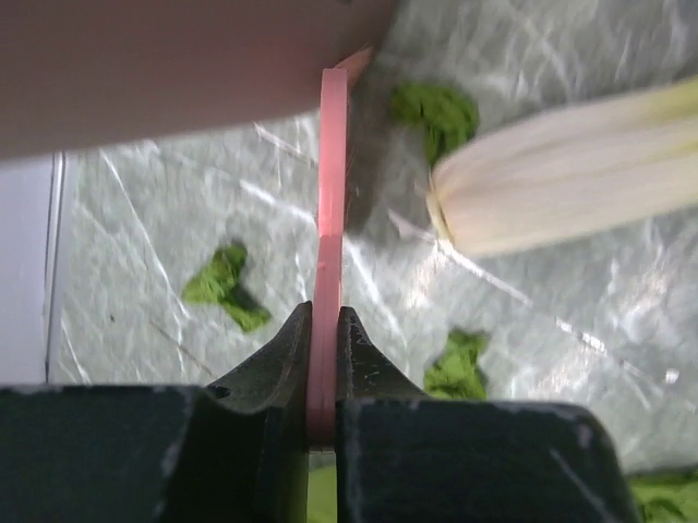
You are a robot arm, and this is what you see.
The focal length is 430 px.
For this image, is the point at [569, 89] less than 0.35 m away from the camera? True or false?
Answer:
True
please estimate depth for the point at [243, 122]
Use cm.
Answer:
20.9 cm
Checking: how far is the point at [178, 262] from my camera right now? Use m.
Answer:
0.361 m
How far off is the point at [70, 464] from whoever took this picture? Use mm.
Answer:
32 mm
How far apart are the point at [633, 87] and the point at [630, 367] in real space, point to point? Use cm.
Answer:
14.3 cm
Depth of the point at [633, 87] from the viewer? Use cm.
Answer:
19.1 cm
